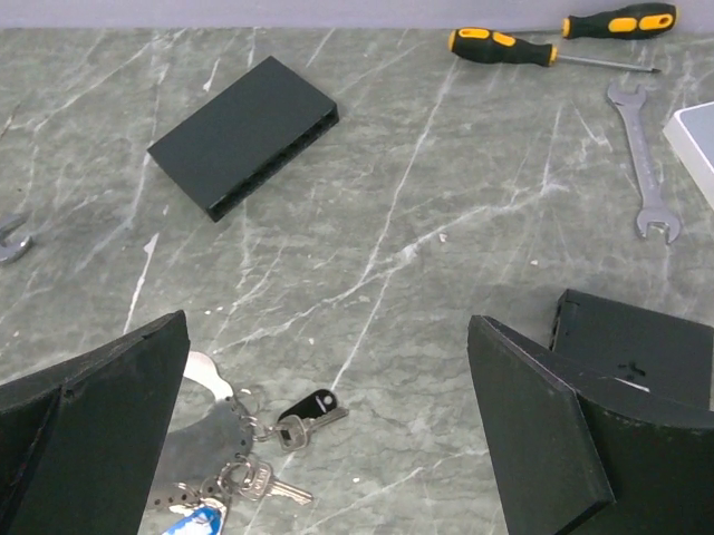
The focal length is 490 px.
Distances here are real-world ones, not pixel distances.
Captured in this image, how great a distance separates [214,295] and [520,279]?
255 mm

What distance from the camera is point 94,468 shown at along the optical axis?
0.093m

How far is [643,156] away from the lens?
1.400 feet

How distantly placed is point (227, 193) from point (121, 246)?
0.374ft

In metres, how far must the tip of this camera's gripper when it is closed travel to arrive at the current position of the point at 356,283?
0.255

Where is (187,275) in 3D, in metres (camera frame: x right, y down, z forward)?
(-0.149, 0.007, 0.422)

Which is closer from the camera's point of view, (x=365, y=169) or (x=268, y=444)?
(x=268, y=444)

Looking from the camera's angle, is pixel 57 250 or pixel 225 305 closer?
pixel 225 305

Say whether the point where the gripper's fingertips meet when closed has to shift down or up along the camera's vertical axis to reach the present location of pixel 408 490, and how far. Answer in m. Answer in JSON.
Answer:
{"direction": "down", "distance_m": 0.137}

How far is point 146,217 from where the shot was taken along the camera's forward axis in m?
0.453

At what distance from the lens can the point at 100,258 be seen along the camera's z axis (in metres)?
0.439

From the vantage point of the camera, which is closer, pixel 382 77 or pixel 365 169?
pixel 365 169

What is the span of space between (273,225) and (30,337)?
0.232 m

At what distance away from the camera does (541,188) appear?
0.426 meters

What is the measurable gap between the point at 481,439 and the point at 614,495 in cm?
29.4

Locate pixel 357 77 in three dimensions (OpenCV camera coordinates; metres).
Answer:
(0.000, -0.198, 0.501)

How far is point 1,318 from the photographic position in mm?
422

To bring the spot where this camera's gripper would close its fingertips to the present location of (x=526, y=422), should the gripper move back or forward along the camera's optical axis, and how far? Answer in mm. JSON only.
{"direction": "back", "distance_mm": 47}

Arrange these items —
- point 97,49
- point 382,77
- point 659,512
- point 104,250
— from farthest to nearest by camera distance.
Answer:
point 97,49 → point 382,77 → point 104,250 → point 659,512

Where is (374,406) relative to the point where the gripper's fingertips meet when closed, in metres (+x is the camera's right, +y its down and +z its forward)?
(0.022, 0.085, 0.212)

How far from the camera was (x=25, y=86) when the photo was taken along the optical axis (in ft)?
1.793

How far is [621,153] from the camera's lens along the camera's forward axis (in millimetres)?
433

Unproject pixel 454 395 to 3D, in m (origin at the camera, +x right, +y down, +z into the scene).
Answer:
(0.072, 0.094, 0.360)

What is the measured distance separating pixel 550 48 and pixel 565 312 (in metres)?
0.272

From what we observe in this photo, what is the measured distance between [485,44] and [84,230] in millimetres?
427

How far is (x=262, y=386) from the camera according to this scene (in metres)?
0.376

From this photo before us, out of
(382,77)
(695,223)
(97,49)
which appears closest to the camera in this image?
(695,223)
